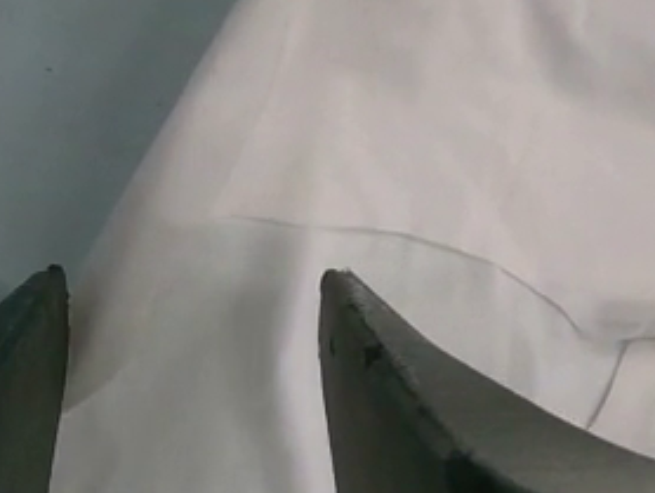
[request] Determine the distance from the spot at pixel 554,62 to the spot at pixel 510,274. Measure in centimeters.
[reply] 4.4cm
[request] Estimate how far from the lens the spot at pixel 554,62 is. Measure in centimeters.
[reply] 19.3cm
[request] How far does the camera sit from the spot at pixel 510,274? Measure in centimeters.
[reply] 19.5cm
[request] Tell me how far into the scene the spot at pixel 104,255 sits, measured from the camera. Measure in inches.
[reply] 6.5in
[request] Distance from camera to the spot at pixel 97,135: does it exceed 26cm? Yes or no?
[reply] no
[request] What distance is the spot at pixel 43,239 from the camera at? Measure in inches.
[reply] 6.6in
